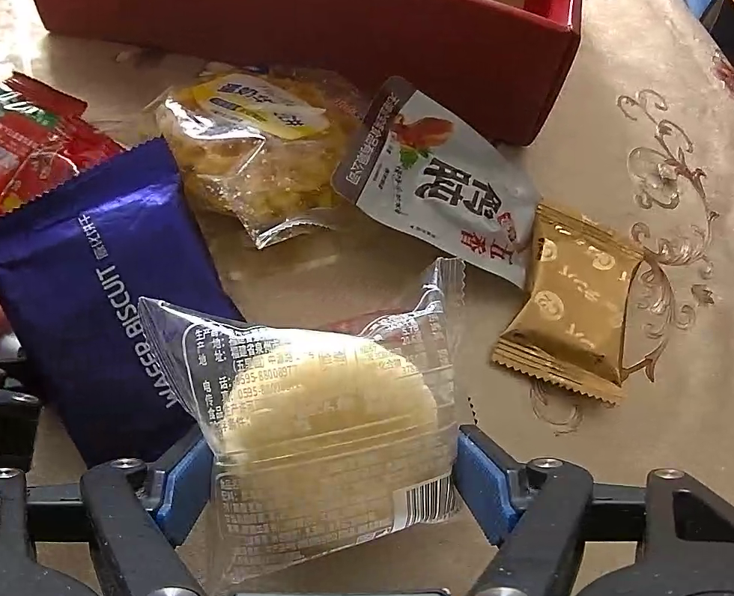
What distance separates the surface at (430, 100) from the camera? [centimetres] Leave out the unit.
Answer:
20.9
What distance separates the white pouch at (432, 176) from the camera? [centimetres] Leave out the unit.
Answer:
20.4
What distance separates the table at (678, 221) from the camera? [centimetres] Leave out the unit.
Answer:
23.1
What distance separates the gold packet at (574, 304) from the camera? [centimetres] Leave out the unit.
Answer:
19.5
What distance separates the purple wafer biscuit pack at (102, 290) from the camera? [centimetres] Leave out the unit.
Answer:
15.1
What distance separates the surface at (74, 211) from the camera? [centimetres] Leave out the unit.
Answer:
15.3
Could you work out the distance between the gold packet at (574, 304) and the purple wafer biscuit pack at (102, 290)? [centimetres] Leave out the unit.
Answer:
16.0
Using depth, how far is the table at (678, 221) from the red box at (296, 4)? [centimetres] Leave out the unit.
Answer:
19.4
